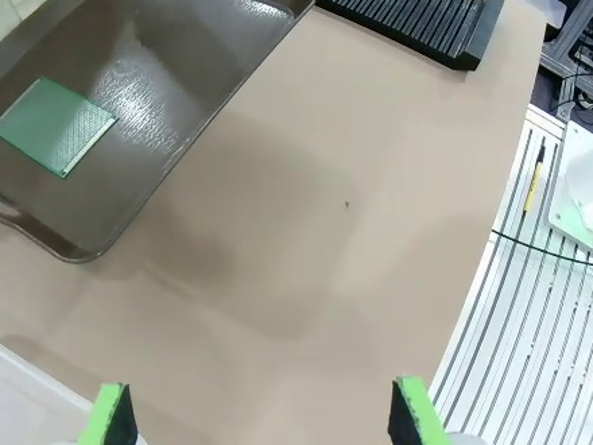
What's the distance to the tray at pixel (x=55, y=128) from the camera position? -> Approximately 42.1 centimeters.
If you measured from the camera, would the spot at pixel (x=487, y=372) or the spot at pixel (x=310, y=353) be closer? -> The spot at pixel (x=310, y=353).
Find the distance between the spot at pixel (x=472, y=165) and the camera. -> Approximately 64.5 centimeters.
How far away from the viewer does the spot at pixel (x=541, y=260) sit? -> Approximately 75.1 centimeters.
